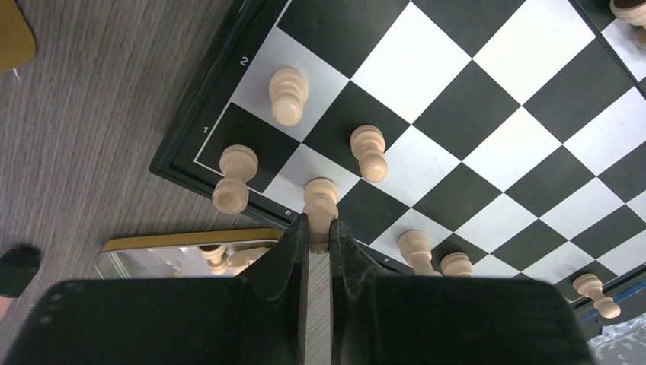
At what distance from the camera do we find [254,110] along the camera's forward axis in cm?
13.9

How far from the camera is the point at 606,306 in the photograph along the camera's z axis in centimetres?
21.2

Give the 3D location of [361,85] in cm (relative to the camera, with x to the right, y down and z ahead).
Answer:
(1.6, -4.0, 13.6)

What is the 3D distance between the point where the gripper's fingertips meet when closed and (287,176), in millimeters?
28

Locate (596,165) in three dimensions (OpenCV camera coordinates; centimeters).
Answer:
(14.3, -0.9, 17.1)

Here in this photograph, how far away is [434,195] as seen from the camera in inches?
6.86

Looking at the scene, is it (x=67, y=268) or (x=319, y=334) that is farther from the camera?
(x=319, y=334)

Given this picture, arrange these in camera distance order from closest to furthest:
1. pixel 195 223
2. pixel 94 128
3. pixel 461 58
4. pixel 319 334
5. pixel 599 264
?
1. pixel 461 58
2. pixel 94 128
3. pixel 195 223
4. pixel 599 264
5. pixel 319 334

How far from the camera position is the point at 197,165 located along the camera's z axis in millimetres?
153

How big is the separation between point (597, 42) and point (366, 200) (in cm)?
11.8

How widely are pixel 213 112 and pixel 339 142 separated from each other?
0.185ft

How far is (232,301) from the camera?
0.120 feet

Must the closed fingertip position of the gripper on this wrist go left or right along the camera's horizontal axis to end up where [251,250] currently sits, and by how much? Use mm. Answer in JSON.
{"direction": "left", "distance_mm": 42}

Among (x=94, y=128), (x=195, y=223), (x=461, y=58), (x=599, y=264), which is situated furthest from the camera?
(x=599, y=264)

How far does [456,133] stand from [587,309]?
261mm

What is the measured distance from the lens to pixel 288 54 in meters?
0.127

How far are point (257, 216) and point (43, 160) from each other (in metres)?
0.113

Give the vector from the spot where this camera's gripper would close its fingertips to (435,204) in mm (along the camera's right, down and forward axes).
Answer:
(64, -7, 29)

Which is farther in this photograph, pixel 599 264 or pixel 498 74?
pixel 599 264

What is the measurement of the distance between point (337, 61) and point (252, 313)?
0.356 feet

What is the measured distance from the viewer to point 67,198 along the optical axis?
182 mm

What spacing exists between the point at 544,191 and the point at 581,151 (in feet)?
0.087

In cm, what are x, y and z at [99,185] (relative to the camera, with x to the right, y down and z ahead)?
(-12.3, 0.2, 17.9)

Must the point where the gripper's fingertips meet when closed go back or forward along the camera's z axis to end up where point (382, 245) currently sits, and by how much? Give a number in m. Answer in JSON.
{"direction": "forward", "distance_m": 0.045}

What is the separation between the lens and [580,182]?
0.177 m

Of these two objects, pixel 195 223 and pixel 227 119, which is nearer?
pixel 227 119

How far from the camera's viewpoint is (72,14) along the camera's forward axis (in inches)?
5.16
